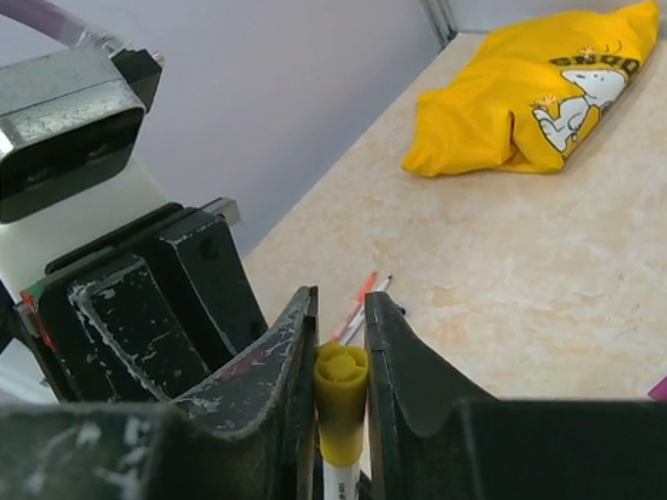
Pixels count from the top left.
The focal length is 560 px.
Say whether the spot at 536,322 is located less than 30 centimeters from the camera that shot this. no
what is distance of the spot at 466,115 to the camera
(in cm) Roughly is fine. It's roughly 71 centimeters from the lens.
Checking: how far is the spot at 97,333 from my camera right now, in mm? Roughly 163 millimeters from the viewpoint.
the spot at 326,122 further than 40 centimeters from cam yes
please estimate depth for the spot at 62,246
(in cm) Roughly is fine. Close to 17 centimeters.
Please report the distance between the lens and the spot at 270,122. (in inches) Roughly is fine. 33 inches or so.
